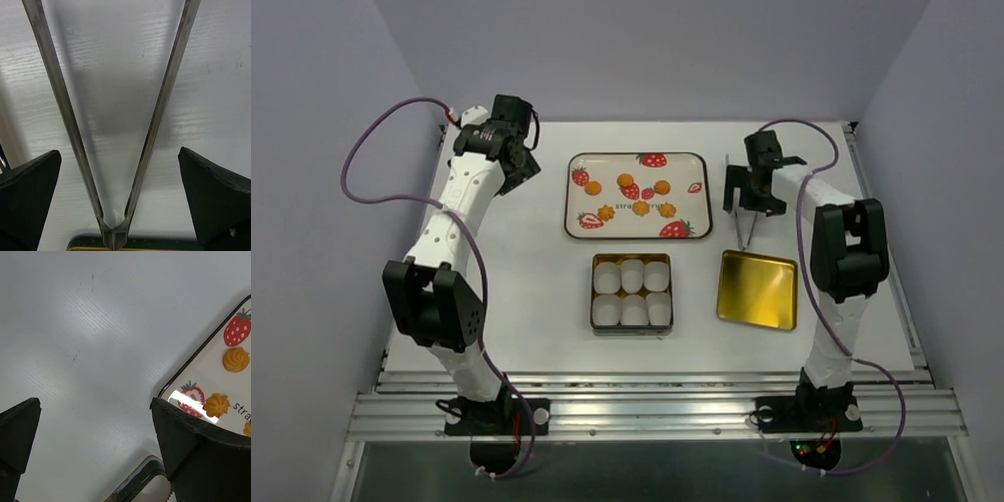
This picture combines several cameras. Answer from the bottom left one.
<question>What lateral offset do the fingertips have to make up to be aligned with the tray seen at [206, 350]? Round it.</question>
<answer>Looks like 0.18 metres right.</answer>
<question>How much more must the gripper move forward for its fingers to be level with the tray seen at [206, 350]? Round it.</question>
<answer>0.17 metres forward.</answer>
